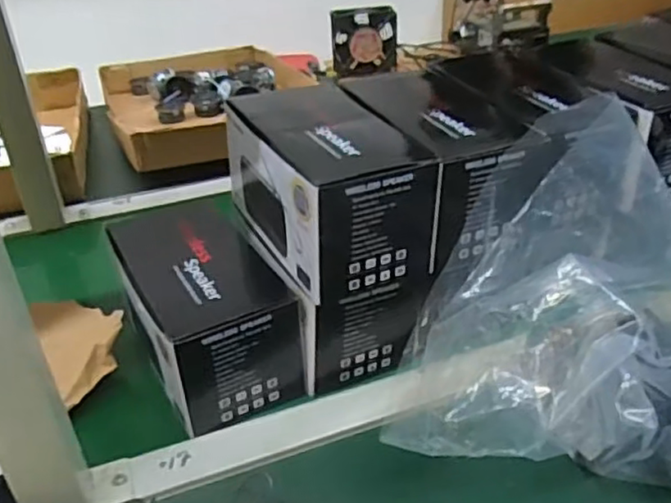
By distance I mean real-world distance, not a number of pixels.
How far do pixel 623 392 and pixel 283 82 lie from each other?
0.969 metres

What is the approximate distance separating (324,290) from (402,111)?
20.0 centimetres

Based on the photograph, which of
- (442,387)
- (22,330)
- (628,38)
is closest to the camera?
(22,330)

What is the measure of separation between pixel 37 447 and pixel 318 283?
216 millimetres

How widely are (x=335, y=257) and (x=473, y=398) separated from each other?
14.0 cm

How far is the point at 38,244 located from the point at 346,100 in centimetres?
46.5

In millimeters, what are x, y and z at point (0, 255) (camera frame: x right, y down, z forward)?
(-189, 2, 366)

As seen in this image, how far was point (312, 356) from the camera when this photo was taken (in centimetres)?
53.2

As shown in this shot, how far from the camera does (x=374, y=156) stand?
482mm

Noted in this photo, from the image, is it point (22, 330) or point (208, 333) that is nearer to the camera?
point (22, 330)

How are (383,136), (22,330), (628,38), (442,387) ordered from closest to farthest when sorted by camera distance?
(22,330) → (442,387) → (383,136) → (628,38)

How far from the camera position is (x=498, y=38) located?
1.268 m

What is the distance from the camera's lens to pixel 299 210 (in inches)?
18.90

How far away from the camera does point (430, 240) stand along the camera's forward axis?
518mm

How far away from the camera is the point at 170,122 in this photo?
1.117m

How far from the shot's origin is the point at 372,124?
0.542 metres

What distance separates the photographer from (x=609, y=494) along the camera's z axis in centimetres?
46.5

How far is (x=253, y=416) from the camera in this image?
0.532 metres

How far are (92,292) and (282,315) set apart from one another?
1.380ft

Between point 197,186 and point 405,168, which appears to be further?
point 197,186

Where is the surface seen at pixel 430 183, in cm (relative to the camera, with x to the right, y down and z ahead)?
(7.2, -5.2, 48.7)

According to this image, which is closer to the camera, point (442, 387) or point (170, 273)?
point (442, 387)

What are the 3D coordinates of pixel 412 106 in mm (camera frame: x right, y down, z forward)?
(72, -135, 600)
